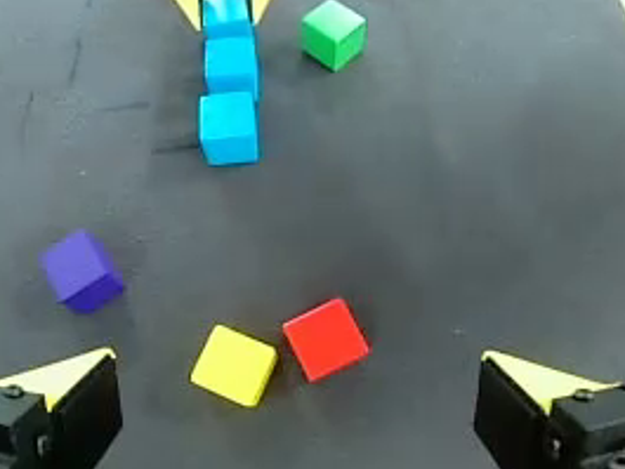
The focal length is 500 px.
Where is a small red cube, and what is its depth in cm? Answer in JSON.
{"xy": [329, 342], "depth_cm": 21.7}
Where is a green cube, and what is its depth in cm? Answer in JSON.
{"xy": [333, 31], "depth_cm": 30.1}
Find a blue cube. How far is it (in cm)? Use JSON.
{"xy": [229, 114], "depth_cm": 27.5}
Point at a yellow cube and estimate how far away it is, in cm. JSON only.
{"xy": [234, 366], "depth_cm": 21.2}
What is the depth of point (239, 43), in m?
0.299
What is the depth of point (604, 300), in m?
0.246
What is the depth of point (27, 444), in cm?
6.3
